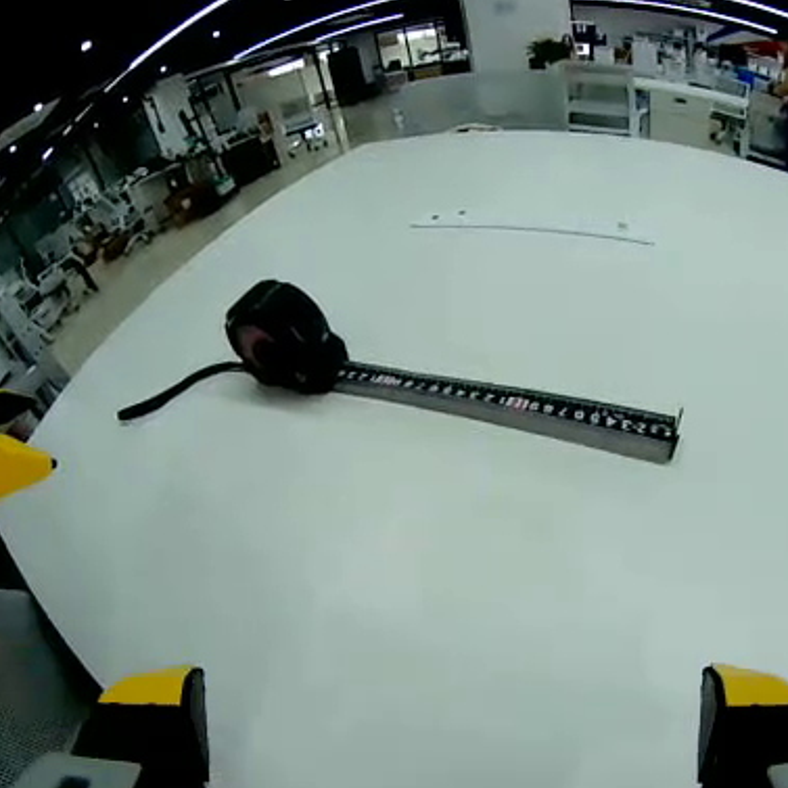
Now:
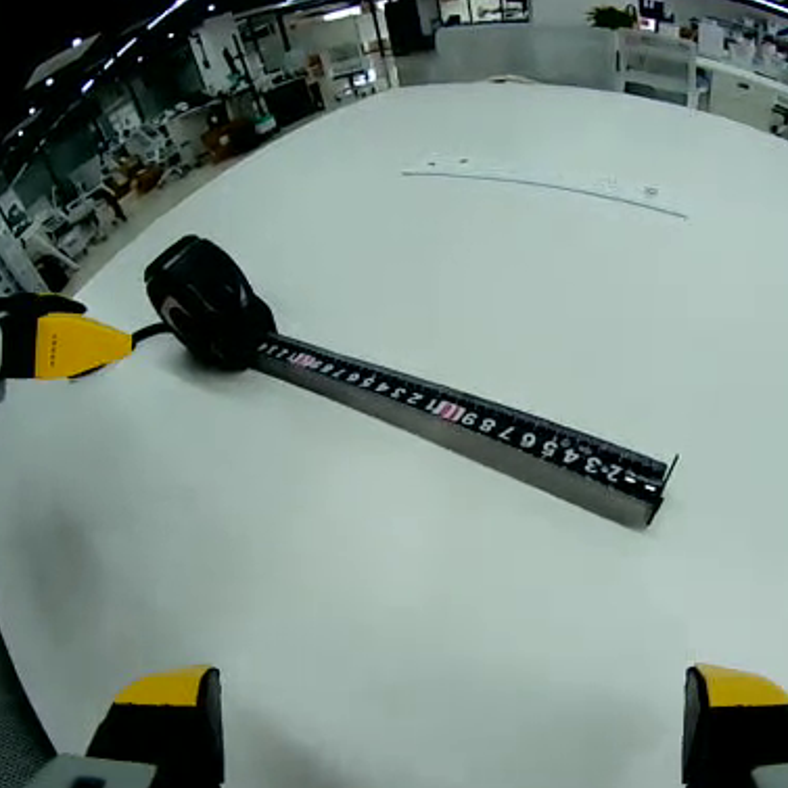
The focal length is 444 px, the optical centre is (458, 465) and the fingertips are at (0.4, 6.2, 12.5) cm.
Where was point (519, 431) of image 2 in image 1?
[571, 410]
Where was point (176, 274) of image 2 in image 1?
[266, 313]
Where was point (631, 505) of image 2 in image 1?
[655, 447]
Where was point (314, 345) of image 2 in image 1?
[392, 368]
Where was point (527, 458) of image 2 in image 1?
[577, 426]
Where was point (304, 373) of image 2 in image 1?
[386, 390]
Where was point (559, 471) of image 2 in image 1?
[600, 432]
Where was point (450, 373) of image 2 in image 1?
[504, 379]
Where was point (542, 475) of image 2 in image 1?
[585, 436]
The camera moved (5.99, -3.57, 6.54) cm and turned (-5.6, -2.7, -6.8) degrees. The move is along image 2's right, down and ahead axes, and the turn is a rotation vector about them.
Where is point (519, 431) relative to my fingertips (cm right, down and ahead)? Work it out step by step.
In image 1: (571, 410)
Lens distortion: small
Without the rotation = (571, 410) rotated by (5.6, 2.7, 6.8) degrees = (604, 380)
Shift in x = 604 - 519 = 85 px
Pixels from centre = 604 - 458 = 146 px
Depth = (focal length · move right - pixels from centre · move ahead) / shift = (444 · 5.99 - 146 · 6.54) / 85 = (2659.56 - 954.84) / 85 = 1704.72 / 85 = 20.1 cm
Right of the camera = (x - centre x) · depth / focal length = (519 - 458) · 20.1 / 444 = 2.8 cm
Down from the camera = (y - centre y) · depth / focal length = (431 - 465) · 20.1 / 444 = -1.5 cm
From the fingertips = (right, down, depth) - fingertips = (2.8, -1.5, 20.1) - (0.4, 6.2, 12.5) = (2.4, -7.7, 7.6) cm
Between the fingers? no
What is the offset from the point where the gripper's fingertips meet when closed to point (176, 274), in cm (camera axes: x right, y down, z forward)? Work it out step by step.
In image 1: (266, 313)
Lens distortion: too large to triangulate
Depth by eye ≈ 20.6 cm
Right of the camera ≈ -16.6 cm
Down from the camera ≈ -11.2 cm
From the fingertips = (right, down, depth) - fingertips = (-16.6, -11.2, 20.6) - (0.4, 6.2, 12.5) = (-17.0, -17.4, 8.1) cm
Between the fingers? no
